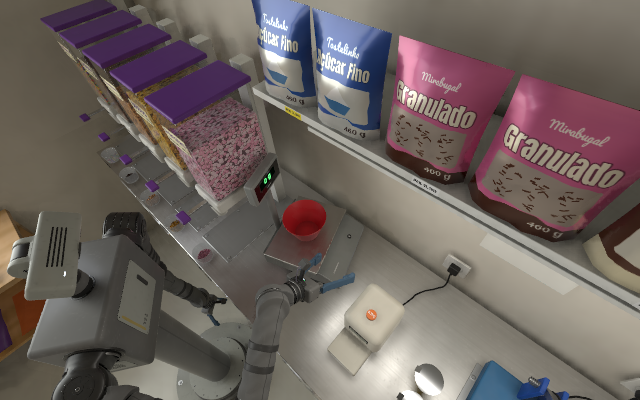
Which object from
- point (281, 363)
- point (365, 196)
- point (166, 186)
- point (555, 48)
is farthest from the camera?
point (281, 363)

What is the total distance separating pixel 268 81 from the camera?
72.3 cm

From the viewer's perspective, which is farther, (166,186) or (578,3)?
(166,186)

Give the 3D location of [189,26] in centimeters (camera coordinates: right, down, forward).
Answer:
(-59.2, -78.8, 138.3)

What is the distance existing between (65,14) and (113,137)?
766 mm

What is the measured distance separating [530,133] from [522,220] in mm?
144

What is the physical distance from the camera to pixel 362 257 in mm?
1278

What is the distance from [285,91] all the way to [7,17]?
154.9 cm

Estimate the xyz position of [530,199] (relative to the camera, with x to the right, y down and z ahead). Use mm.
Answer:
(299, -1, 433)

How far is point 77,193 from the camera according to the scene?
1938mm

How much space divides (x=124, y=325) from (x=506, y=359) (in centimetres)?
118.4

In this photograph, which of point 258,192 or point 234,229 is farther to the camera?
point 234,229

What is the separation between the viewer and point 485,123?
446mm

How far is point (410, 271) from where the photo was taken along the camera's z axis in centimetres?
122.7

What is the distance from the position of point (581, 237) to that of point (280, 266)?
99.4 centimetres

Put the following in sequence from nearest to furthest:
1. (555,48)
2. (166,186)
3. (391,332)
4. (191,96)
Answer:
(555,48) < (191,96) < (391,332) < (166,186)

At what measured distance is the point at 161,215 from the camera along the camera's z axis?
1.480m

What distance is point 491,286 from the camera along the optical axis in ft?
3.404

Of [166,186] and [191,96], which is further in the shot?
[166,186]

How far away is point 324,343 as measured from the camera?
108.3 centimetres

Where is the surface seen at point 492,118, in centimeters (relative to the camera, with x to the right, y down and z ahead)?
(36.5, -17.3, 64.5)

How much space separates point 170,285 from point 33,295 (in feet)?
2.617

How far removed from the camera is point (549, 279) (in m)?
0.841
